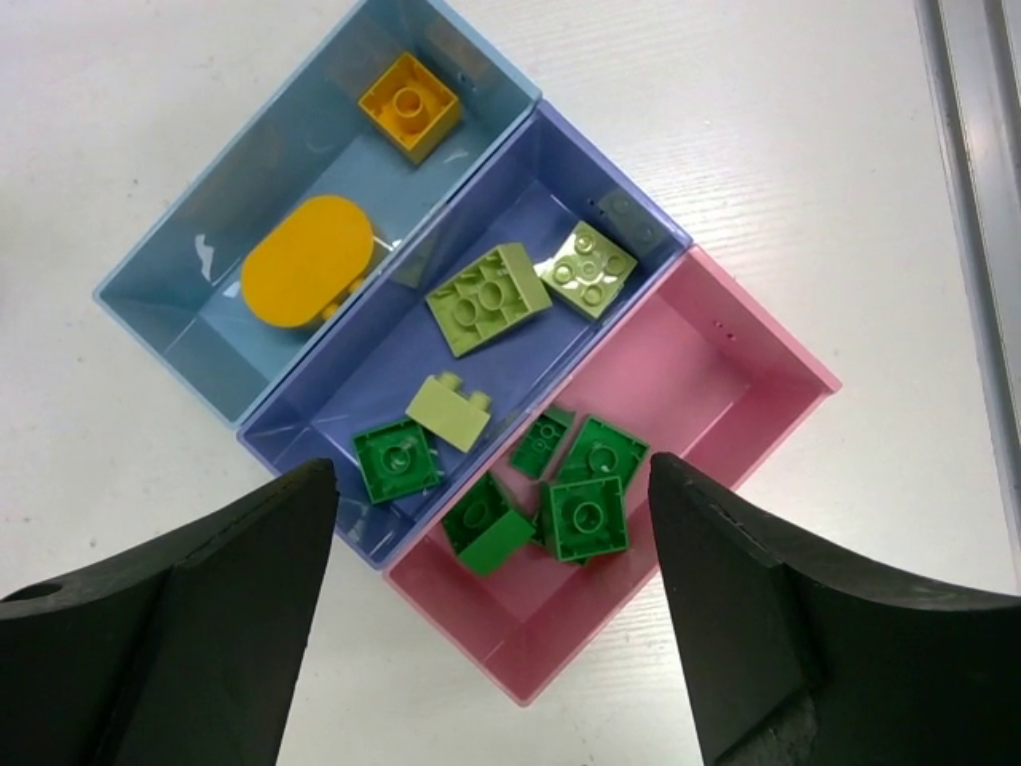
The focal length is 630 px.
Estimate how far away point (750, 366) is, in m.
0.273
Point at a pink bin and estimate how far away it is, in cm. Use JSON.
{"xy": [704, 367], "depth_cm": 29.5}
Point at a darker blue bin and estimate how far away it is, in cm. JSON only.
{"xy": [551, 184], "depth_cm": 28.4}
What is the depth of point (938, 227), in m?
0.295
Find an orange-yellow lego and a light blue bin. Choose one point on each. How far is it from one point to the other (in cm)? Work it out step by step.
Orange-yellow lego: at (409, 102), depth ≈ 28.0 cm
Light blue bin: at (319, 160), depth ≈ 28.3 cm
Offset in the image plane ≈ 4.8 cm
Depth offset = 28.3 − 28.0 = 0.3 cm
Distance = √(offset in the image plane² + depth offset²) = √(4.8² + 0.3²) = 4.8 cm
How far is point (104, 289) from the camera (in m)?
0.230
